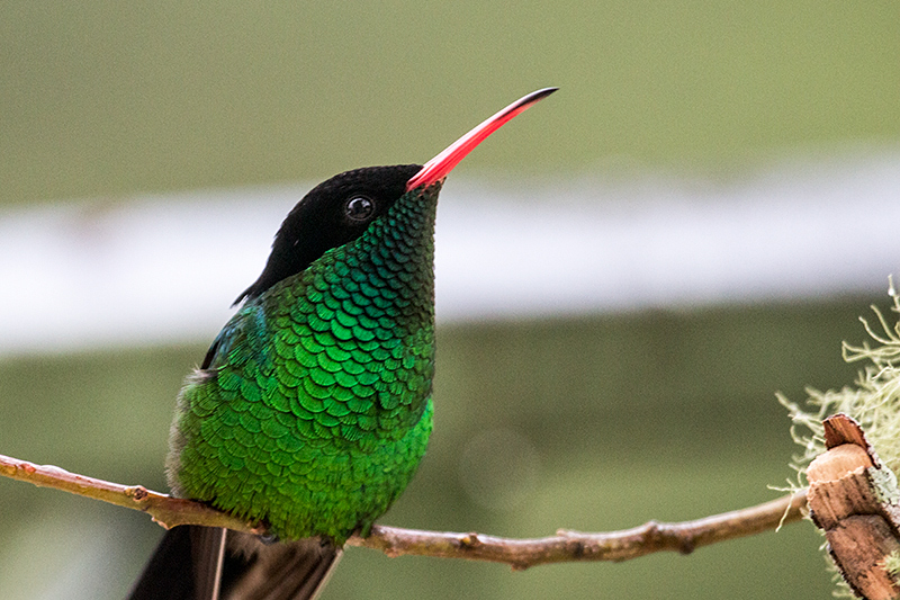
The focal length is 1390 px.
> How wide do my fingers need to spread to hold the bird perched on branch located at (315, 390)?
31 mm
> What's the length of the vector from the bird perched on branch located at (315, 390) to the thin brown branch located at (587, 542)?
47 mm
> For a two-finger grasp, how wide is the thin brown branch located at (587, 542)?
3 mm
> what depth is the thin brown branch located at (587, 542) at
202 mm
